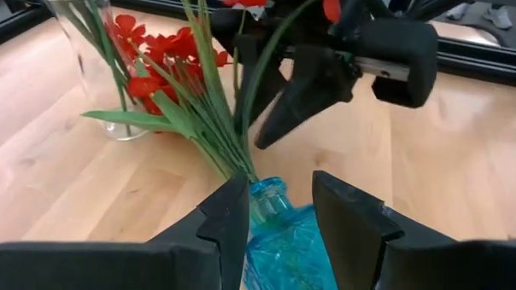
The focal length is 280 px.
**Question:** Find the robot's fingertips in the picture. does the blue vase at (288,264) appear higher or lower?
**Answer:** Lower

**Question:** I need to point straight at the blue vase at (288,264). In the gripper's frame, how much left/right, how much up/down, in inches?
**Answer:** Right: 0.4 inches, down: 2.9 inches

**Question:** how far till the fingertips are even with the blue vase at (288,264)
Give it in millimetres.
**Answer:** Approx. 35 millimetres

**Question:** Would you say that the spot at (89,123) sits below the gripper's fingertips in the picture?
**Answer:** No

